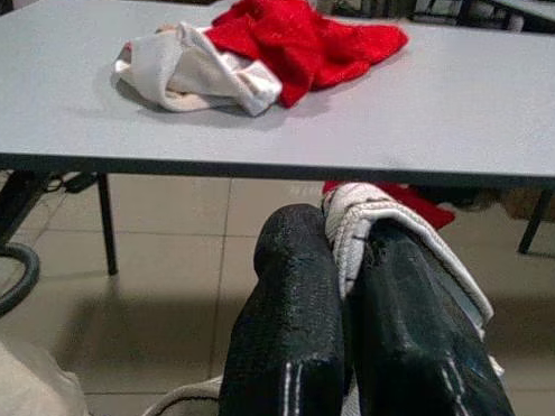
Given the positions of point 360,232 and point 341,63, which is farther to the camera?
point 341,63

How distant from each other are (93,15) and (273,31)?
469mm

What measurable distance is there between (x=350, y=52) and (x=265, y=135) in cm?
21.3

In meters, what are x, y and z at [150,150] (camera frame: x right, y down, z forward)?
(-0.116, -0.052, 0.422)

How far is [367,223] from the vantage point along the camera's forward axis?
0.250 ft

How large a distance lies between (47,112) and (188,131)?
0.494 ft

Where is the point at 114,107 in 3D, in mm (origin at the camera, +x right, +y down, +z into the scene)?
(-174, -108, 492)

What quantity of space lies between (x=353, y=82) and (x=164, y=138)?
0.27 meters

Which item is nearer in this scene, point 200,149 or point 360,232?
point 360,232

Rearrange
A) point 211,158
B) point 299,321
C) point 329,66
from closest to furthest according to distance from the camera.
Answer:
point 299,321, point 211,158, point 329,66

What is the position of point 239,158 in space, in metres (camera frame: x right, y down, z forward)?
(-0.034, -0.044, 0.412)

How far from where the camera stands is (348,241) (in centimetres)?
7.4

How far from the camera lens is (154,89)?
46.4 cm

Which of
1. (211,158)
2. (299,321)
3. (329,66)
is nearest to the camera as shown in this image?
(299,321)

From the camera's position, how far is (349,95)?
53.6 centimetres

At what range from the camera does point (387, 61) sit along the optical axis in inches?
25.95

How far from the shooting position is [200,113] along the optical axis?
19.11 inches

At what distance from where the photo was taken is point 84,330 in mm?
1029

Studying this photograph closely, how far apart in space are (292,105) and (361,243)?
1.446 feet

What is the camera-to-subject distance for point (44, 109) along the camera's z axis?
18.93 inches

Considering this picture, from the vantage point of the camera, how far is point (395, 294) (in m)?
0.06

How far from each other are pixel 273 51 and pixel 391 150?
0.18 metres

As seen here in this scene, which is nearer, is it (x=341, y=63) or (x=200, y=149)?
(x=200, y=149)
